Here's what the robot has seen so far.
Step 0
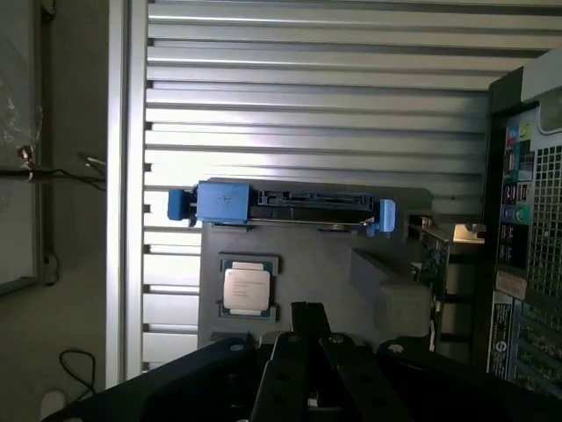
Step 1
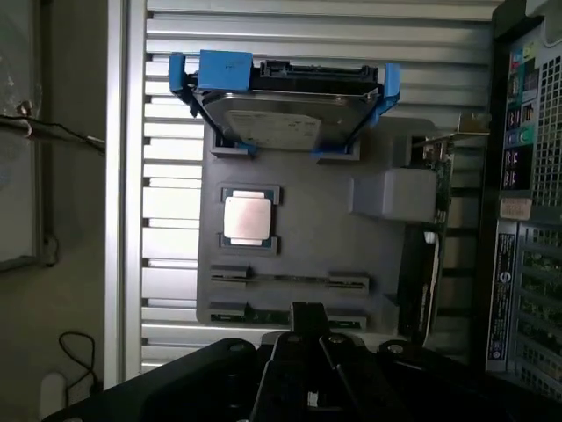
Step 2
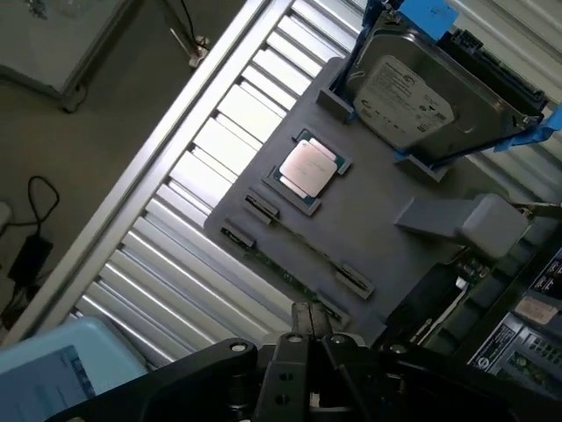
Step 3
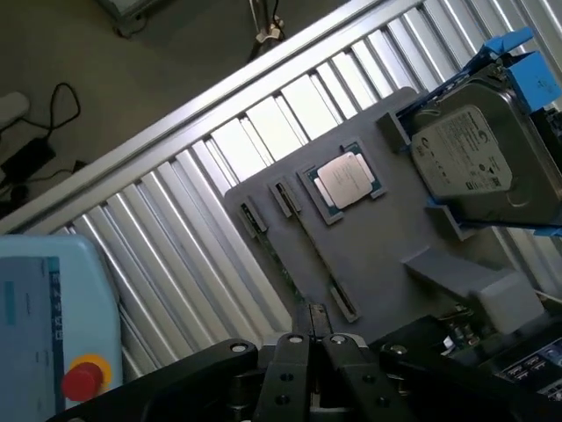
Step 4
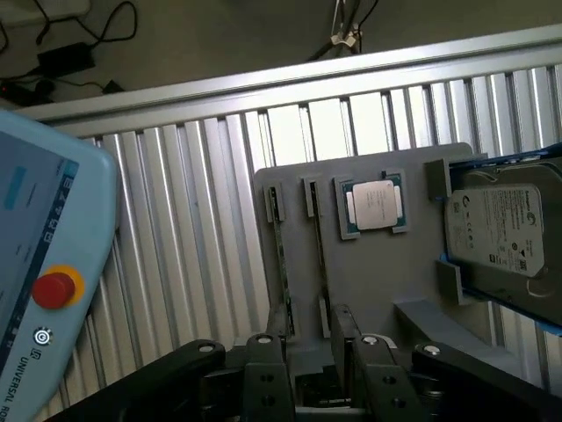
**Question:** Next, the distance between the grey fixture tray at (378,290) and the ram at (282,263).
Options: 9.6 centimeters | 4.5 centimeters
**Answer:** 9.6 centimeters

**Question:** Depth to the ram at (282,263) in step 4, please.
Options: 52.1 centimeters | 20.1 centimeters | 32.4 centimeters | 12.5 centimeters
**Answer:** 32.4 centimeters

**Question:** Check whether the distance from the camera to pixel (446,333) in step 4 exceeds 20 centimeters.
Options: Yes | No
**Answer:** Yes

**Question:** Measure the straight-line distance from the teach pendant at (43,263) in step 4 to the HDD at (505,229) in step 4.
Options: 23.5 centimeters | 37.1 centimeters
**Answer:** 37.1 centimeters

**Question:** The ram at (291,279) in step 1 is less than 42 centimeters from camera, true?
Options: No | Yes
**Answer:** Yes

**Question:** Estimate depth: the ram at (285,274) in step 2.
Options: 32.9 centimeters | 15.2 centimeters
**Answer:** 32.9 centimeters

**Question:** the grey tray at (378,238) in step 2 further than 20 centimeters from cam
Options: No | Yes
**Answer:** Yes

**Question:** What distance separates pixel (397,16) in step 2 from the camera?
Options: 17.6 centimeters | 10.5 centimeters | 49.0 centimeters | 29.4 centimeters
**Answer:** 17.6 centimeters

